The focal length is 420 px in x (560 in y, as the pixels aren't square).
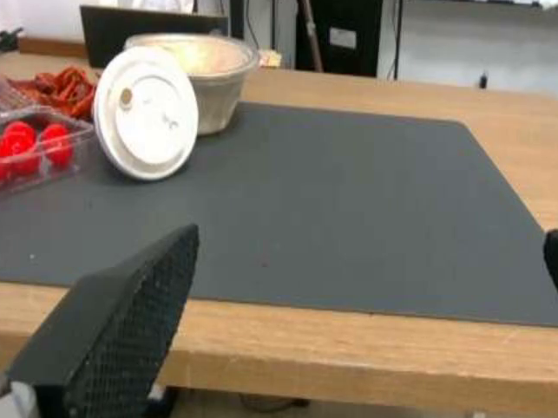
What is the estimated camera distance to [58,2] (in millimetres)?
818

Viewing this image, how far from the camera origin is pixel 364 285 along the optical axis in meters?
0.268

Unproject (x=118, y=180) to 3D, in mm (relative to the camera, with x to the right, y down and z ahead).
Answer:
(-143, -19, 401)

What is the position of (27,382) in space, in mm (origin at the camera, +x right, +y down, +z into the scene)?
(-39, 20, 70)

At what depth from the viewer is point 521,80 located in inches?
104.96

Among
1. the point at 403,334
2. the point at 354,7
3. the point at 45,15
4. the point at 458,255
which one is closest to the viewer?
the point at 403,334

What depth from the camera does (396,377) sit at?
21.1 cm

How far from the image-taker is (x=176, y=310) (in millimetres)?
106

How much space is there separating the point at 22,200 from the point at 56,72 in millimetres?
445

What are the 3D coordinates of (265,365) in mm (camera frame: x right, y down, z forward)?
(-7, 62, 222)

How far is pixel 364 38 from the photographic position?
8.668 feet

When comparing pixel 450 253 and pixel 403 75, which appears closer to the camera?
pixel 450 253

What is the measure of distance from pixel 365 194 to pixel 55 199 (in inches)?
10.35

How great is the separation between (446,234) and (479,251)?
0.092ft

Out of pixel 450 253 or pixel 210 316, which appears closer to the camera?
pixel 210 316

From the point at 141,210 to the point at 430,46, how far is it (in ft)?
8.930

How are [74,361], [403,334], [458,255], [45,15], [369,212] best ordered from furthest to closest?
1. [45,15]
2. [369,212]
3. [458,255]
4. [403,334]
5. [74,361]

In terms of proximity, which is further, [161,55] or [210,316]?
[161,55]

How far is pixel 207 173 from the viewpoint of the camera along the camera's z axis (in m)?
0.414

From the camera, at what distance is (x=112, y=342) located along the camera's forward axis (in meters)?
0.079

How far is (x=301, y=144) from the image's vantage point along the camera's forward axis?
19.17 inches

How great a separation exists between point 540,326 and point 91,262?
0.944 ft

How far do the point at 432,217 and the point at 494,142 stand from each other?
22.2 centimetres
